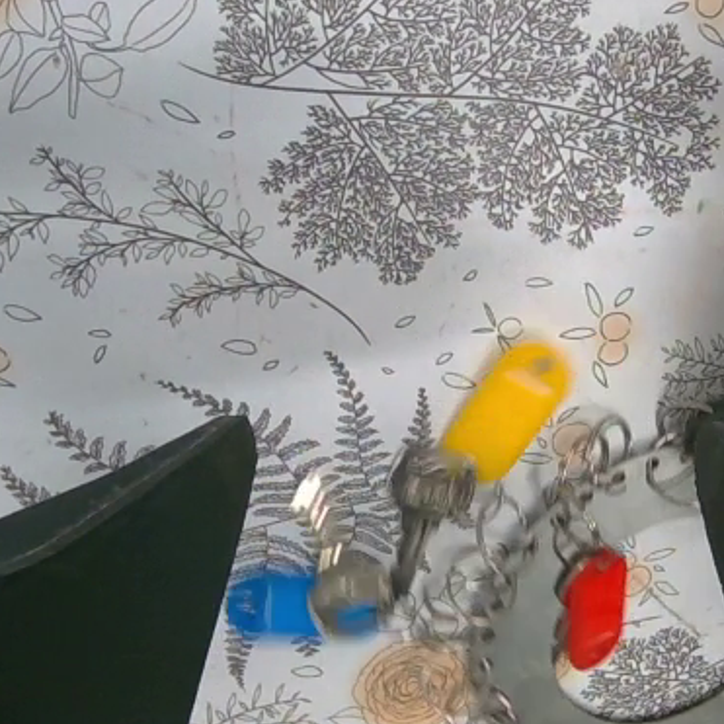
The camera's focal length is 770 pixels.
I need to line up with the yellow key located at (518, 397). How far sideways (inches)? 0.5 inches right.
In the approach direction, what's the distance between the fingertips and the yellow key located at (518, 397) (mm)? 45 millimeters.
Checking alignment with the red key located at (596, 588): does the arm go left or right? Right.
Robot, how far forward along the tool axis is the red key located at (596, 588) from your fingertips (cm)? 1.5 centimeters.
